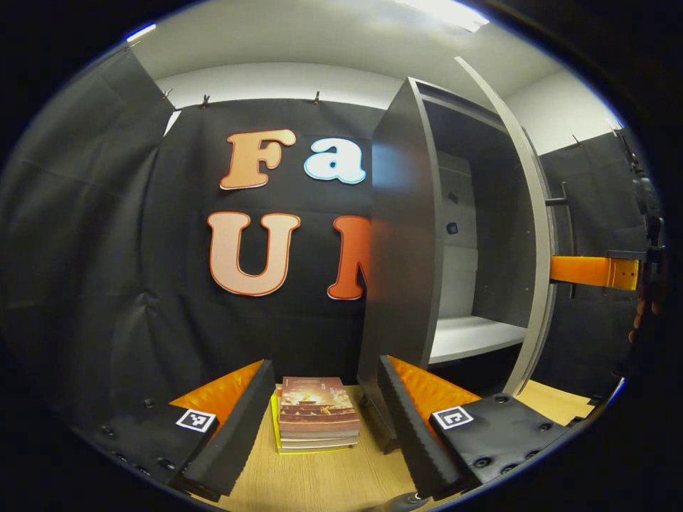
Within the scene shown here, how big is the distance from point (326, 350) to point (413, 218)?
0.563 m

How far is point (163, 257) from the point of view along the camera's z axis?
62.2 centimetres

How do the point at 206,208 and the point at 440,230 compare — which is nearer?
the point at 440,230

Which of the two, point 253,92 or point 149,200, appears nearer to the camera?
point 149,200

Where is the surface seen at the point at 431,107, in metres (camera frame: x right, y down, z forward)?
(0.214, -0.381, 0.384)

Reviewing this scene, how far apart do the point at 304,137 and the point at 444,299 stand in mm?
818

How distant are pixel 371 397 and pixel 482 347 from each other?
298mm

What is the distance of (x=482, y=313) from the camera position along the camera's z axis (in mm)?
582

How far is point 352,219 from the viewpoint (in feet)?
2.395

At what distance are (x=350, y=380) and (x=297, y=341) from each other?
0.841 ft

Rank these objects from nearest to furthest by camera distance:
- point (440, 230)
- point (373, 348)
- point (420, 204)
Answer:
1. point (440, 230)
2. point (420, 204)
3. point (373, 348)

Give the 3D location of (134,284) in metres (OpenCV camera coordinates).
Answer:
(-0.711, 0.112, 0.541)

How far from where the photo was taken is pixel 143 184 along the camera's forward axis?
58.0 centimetres

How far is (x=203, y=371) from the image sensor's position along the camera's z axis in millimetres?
651

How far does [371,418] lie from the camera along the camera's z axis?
0.474 meters

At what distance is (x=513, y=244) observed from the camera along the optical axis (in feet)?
1.627

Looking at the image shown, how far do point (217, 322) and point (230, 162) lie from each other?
65.7 cm

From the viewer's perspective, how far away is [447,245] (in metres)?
0.627

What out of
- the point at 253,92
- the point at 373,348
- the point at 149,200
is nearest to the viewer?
the point at 373,348

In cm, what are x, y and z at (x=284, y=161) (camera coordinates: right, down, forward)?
(-20.2, -39.2, 74.7)

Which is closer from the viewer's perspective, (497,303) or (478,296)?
(497,303)

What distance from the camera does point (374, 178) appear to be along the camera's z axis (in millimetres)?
620

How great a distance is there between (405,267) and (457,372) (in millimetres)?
490
